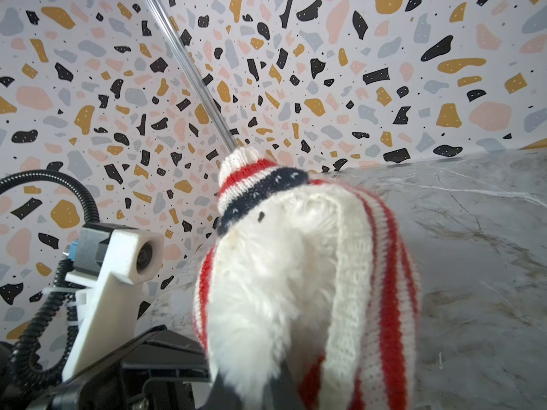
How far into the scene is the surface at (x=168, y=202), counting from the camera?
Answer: 72.1cm
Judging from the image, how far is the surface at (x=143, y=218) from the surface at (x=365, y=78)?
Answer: 68.9cm
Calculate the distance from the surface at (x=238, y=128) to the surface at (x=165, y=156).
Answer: 27.5cm
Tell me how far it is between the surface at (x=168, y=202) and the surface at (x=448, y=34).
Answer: 76.4cm
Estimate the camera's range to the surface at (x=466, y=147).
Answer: 53.5cm
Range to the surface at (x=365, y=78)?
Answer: 54.9cm
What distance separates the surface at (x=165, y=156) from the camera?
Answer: 71.8cm
